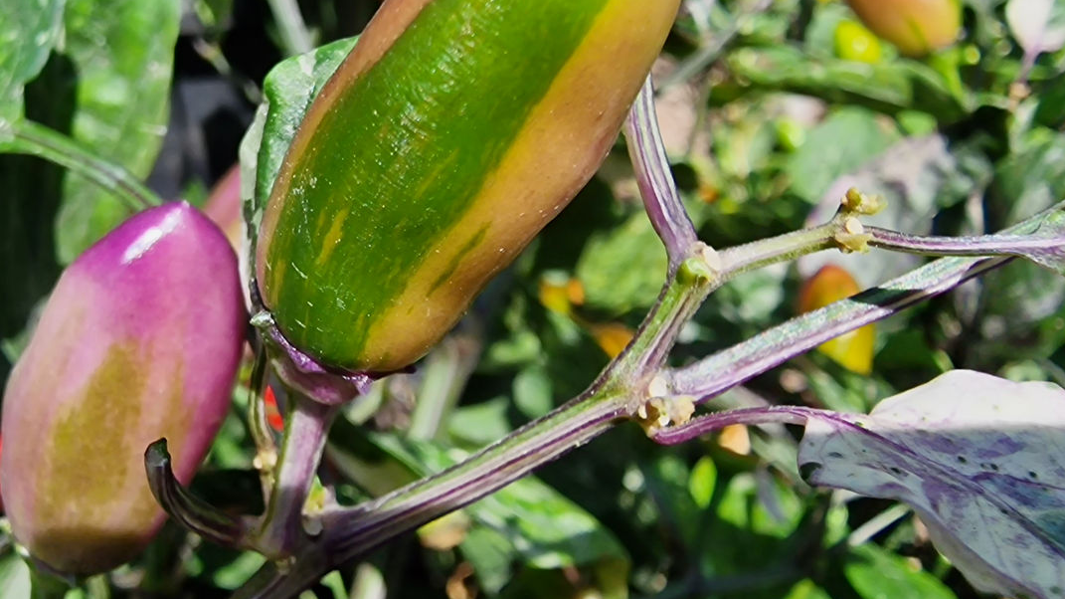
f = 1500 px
> Ranking the ripening pepper at pixel (474, 109) and the green leaf at pixel (123, 58) by distance from the camera, which comes out farther? Reply in plain English.
Of the ripening pepper at pixel (474, 109) and the green leaf at pixel (123, 58), the more remote from the camera is the green leaf.
> I'm trying to figure out how much farther back pixel (1041, 46) is than pixel (1045, 163). Any idea in centimeters? Reply in plain English.
The distance from the camera to pixel (1041, 46) exceeds that to pixel (1045, 163) by 3.0 centimetres.
> The purple pepper at pixel (121, 387) is how far from the camera in centimeters? Reply in plain English.
The purple pepper at pixel (121, 387) has a depth from the camera of 11.4 centimetres.
> Is pixel (1044, 49) out past 33 centimetres from the camera? (yes/no)
no
> depth of pixel (995, 318)
In centimeters, please. Reply in plain English.
The camera sees pixel (995, 318) at a depth of 17.1 centimetres.
